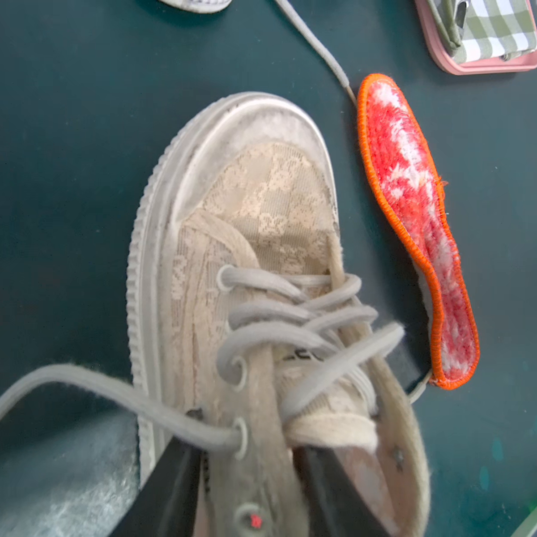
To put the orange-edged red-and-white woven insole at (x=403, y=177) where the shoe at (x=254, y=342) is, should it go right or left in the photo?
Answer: left
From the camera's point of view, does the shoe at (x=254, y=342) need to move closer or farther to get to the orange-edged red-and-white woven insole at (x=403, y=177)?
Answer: farther
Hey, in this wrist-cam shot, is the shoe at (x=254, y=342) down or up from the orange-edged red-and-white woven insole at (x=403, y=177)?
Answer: down
